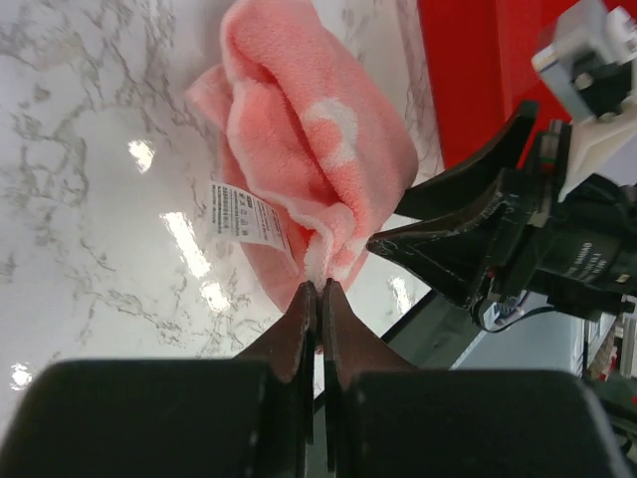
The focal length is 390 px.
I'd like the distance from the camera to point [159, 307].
237 mm
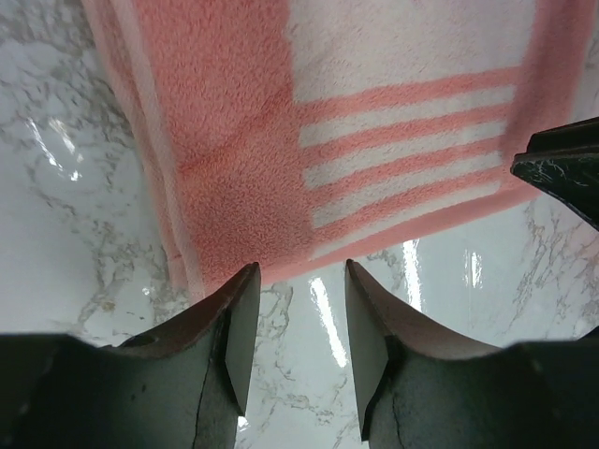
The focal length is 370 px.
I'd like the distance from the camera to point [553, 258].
305 mm
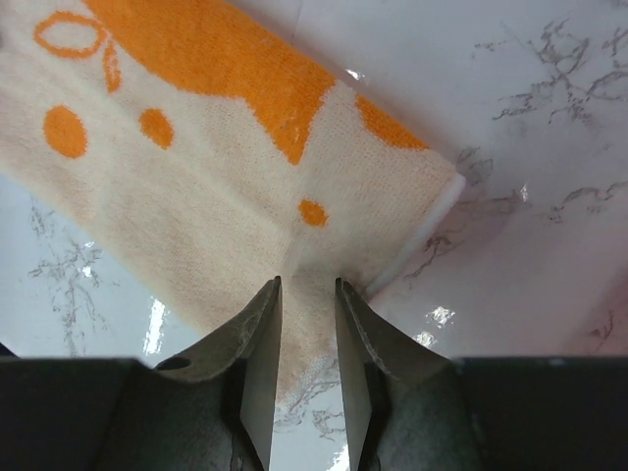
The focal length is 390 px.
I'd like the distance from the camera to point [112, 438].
31 mm
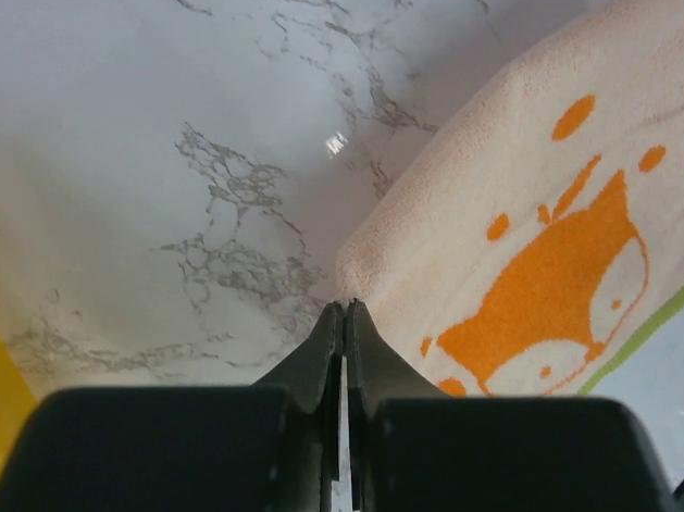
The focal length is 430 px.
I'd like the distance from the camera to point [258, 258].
203 mm
